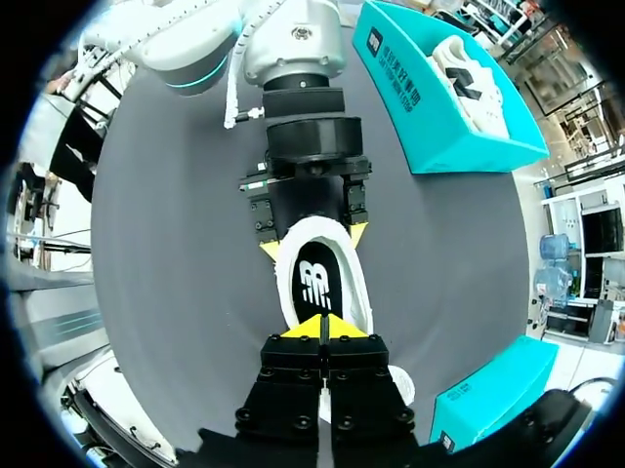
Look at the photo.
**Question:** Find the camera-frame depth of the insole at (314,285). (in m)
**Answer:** 0.222 m

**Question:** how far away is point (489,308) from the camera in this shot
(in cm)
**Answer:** 28.8 cm

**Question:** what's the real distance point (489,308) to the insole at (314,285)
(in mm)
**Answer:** 347 mm

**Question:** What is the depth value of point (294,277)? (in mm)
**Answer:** 219 mm

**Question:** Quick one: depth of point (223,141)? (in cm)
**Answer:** 26.3 cm

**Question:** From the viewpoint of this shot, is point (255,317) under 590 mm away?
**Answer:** Yes

